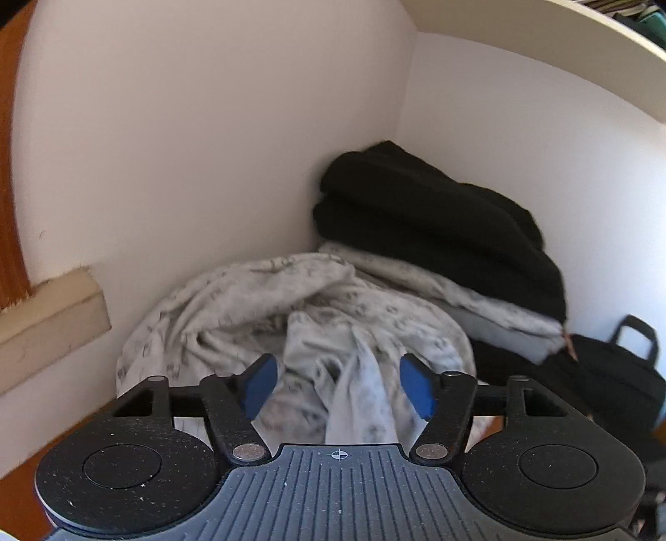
**What is the distance between the camera and point (83,219) in inches? Reply in plain English.**
Depth: 5.8 inches.

**From the camera's point of view, is point (166,407) or point (269,132) farther away? Reply in plain English.**
I'd go with point (269,132).

**Estimate the distance from the camera to point (520,405). Answer in inches. Reply in plain English.**
Roughly 2.9 inches.

**Checking: how far is point (108,125) from my camera right now in inches? Reply in plain English.**
5.4 inches or so.

**Which object, point (478,269) or point (119,199), has more distance to the camera? Reply in plain English.**
Farther: point (478,269)

**Q: distance between point (83,219) and point (108,125) in inches? Reply in plain English.**
The distance is about 2.5 inches.

**How far apart are point (478,269) and point (520,405) in real space, point to point in inches? Reply in plain English.**
11.9 inches

**How far from point (166,407) is point (269,132) in inches? Reply in plain English.**
10.7 inches

